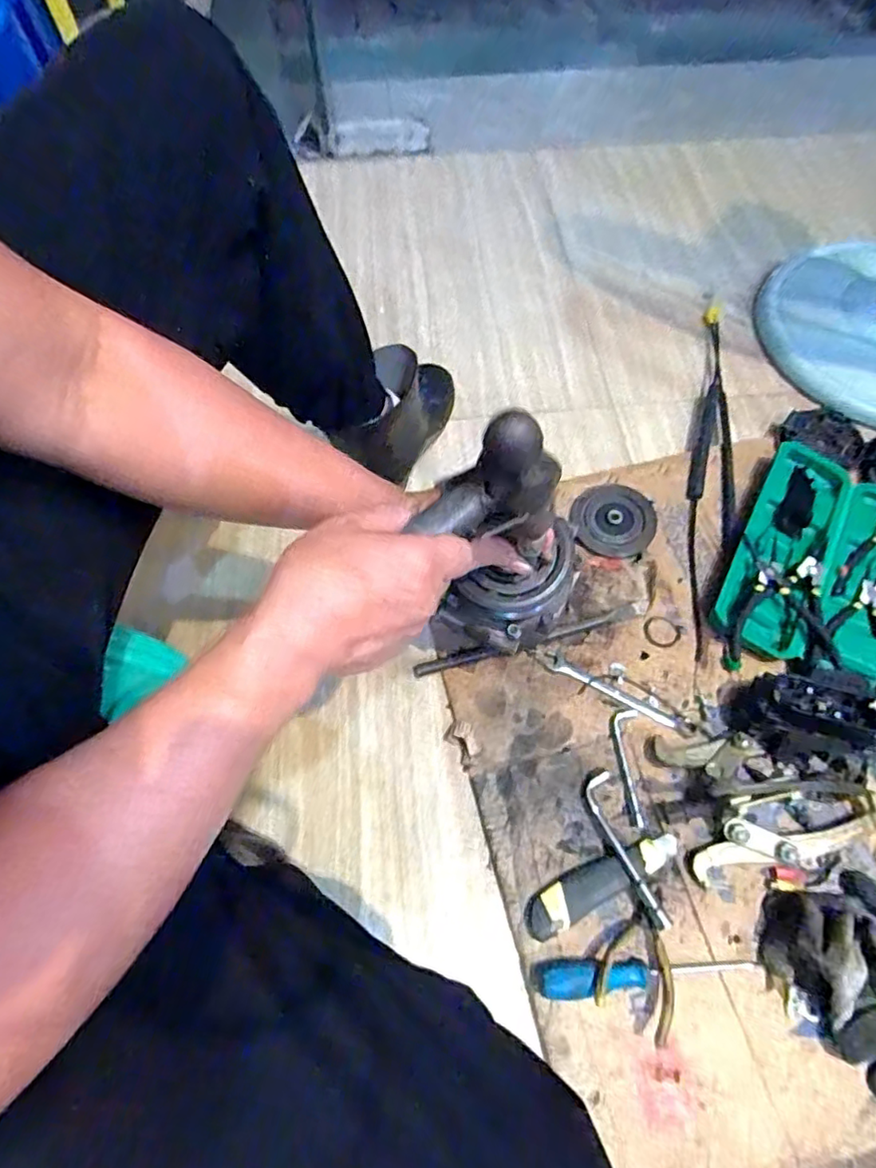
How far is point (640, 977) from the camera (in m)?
0.524
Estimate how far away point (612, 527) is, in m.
0.768
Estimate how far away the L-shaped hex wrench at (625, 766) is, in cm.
62.9
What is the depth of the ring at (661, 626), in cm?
71.1
